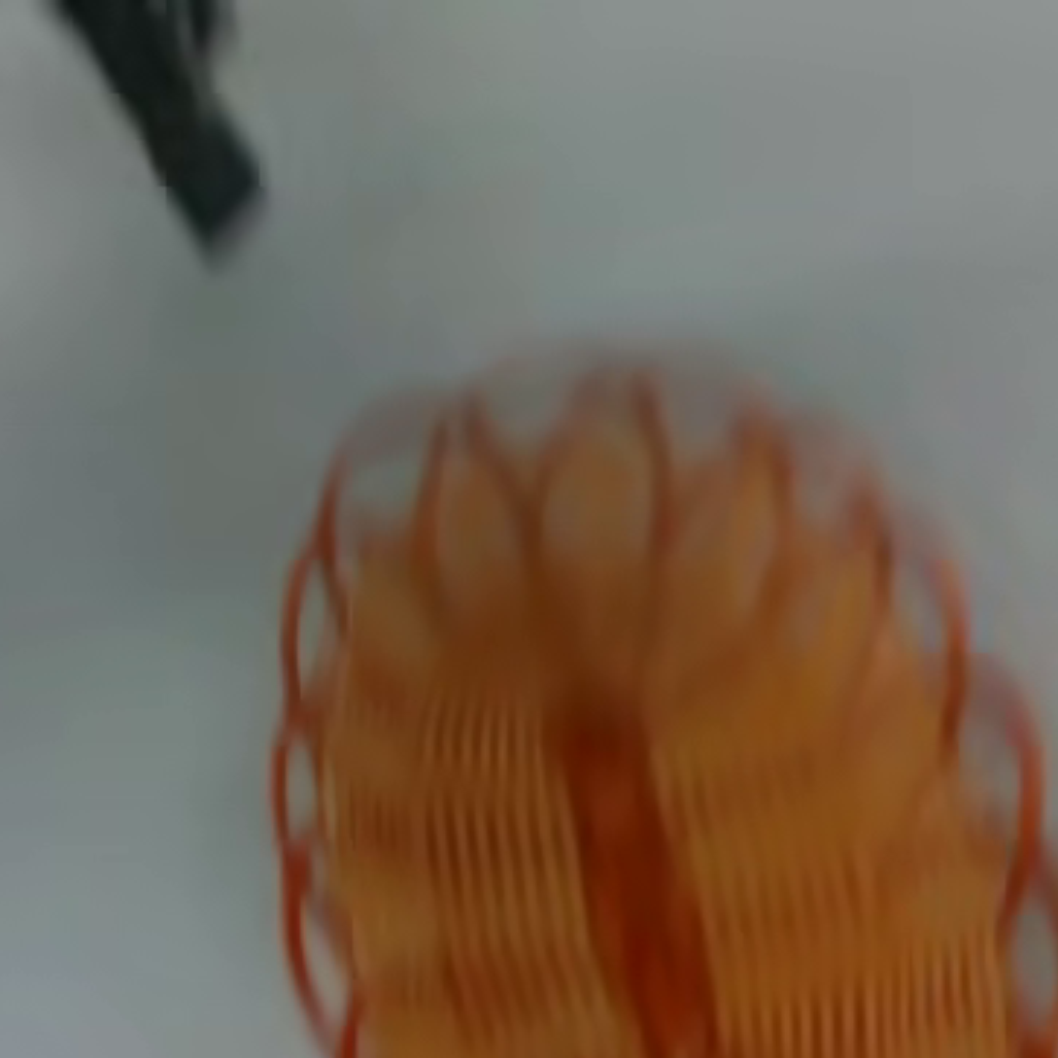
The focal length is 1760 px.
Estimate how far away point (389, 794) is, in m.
0.328
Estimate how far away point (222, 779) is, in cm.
34.9
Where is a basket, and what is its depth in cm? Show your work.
Position in the image: (671, 846)
Edge pixels: (281, 868), (1042, 808)
Size in the image = √((1042 - 281)² + (868 - 808)²) = 763 px
Real size ≈ 13.9 cm
Distance = focal length · real size / size in the image = 1760 · 13.9 / 763 = 32.1 cm
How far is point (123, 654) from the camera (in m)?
0.365
